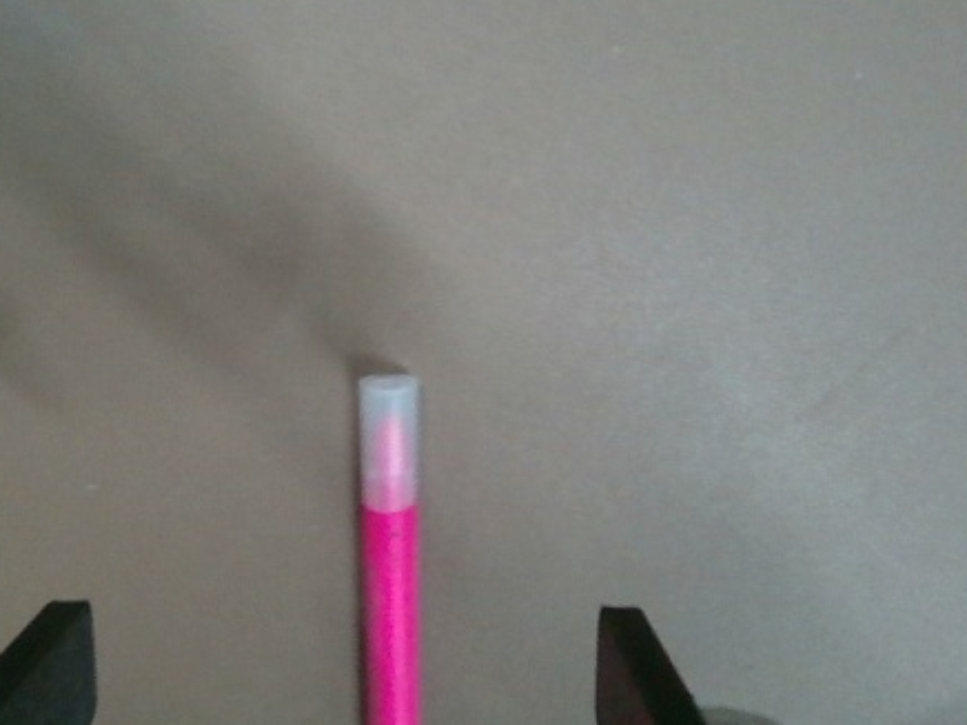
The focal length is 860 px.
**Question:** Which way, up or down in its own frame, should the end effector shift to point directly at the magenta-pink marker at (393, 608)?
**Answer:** It's down.

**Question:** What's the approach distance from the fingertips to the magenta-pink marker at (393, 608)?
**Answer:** 8 cm along the approach axis.

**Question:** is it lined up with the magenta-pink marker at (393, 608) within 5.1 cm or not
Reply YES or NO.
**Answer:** YES

